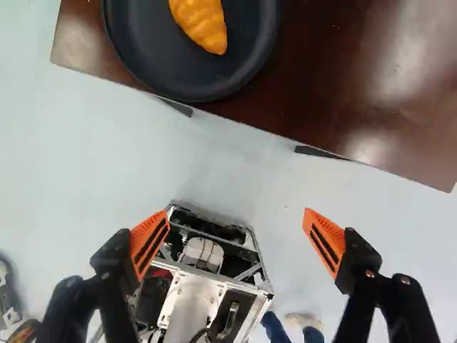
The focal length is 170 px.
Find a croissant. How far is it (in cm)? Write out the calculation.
Location: (202, 26)
Opposite edges: (180, 27), (226, 27)
Span in the image = 226 - 180 = 46 px
Real span ≈ 6.2 cm
Distance = focal length · real span / span in the image = 170 · 6.2 / 46 = 22.9 cm
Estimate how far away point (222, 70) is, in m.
0.265
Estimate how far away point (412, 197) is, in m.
1.114
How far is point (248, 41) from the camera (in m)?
0.257
